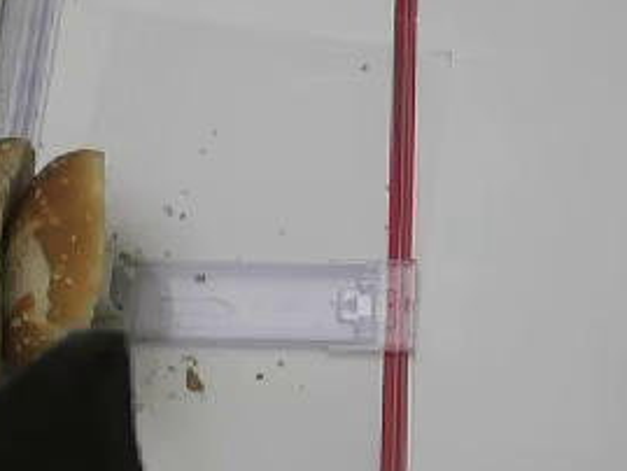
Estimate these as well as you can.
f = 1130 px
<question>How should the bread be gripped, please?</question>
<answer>Gently, to avoid squashing it.</answer>
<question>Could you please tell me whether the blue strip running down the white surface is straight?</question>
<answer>It's straight, but red, not blue.</answer>
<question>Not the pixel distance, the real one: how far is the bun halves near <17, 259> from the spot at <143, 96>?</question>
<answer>About 12.6 cm</answer>
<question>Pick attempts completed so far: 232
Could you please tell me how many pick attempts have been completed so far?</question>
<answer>So far, 232 pick attempts have been completed.</answer>
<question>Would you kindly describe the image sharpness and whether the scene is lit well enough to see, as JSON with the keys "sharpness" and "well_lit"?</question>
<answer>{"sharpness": "somewhat soft", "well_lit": true}</answer>
